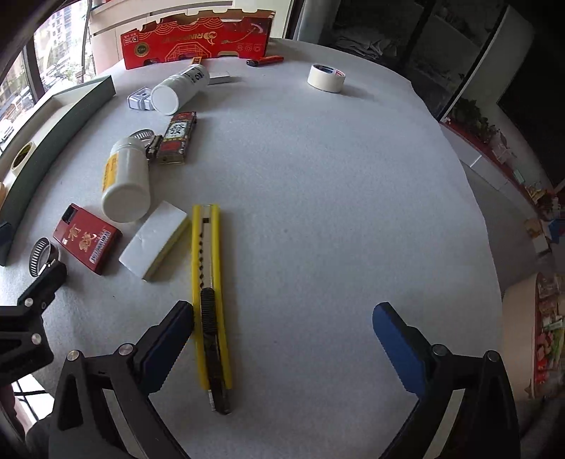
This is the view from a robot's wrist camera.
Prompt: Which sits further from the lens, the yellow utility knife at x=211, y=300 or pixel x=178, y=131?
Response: Of the two, pixel x=178, y=131 and the yellow utility knife at x=211, y=300, the farther is pixel x=178, y=131.

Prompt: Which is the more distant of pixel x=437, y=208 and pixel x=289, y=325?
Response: As for pixel x=437, y=208 and pixel x=289, y=325, the farther away is pixel x=437, y=208.

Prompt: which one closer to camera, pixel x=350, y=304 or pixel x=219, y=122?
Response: Weighing pixel x=350, y=304 against pixel x=219, y=122 for camera distance, the nearer is pixel x=350, y=304.

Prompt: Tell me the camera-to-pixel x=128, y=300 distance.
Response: The camera is separated from pixel x=128, y=300 by 0.103 m.

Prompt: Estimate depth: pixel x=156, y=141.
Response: The estimated depth of pixel x=156, y=141 from the camera is 0.147 m.

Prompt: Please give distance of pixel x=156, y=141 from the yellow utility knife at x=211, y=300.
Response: The 3D distance between pixel x=156, y=141 and the yellow utility knife at x=211, y=300 comes to 0.140 m.

